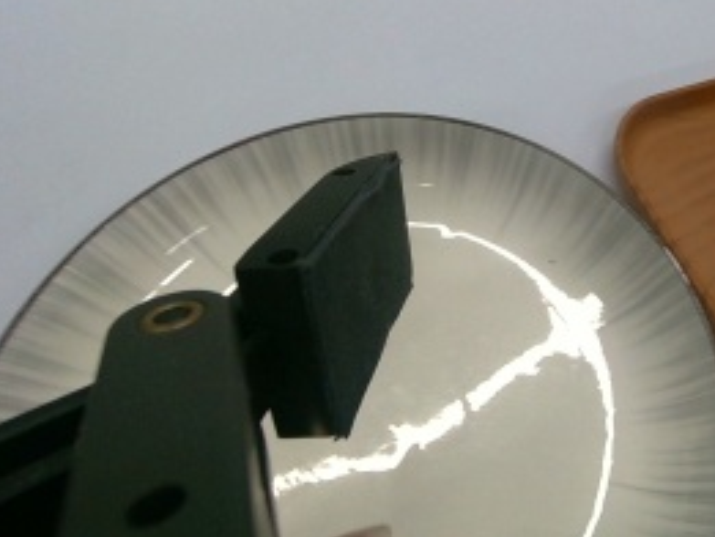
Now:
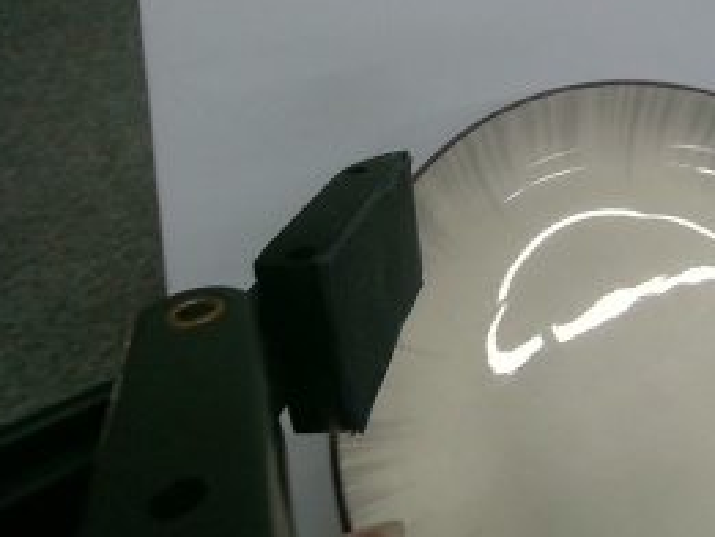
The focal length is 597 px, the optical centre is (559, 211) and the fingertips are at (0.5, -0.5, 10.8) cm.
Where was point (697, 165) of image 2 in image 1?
[439, 183]
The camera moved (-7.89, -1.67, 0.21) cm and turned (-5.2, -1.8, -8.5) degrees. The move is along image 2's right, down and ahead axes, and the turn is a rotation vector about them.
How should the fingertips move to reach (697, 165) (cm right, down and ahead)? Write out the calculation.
Match in image 1: (439, 183)
Lens distortion: small
Without the rotation = (439, 183) rotated by (5.2, 1.8, 8.5) degrees = (467, 113)
Disparity in x = 467 - 697 = -230 px
Pixels from centre = 467 - 559 = -92 px
Depth = (focal length * move right - pixels from centre * move ahead) / disparity = (597 * (-7.89) - (-92) * 0.21) / (-230) = (-4710.33 - (-19.32)) / (-230) = -4691.01 / (-230) = 20.4 cm
Right of the camera = (x - centre x) * depth / focal length = (697 - 559) * 20.4 / 597 = 4.7 cm
Down from the camera = (y - centre y) * depth / focal length = (165 - 211) * 20.4 / 597 = -1.6 cm
From the fingertips = (right, down, depth) - fingertips = (4.7, -1.6, 20.4) - (0.5, -0.5, 10.8) = (4.2, -1.1, 9.6) cm
Between the fingers? no
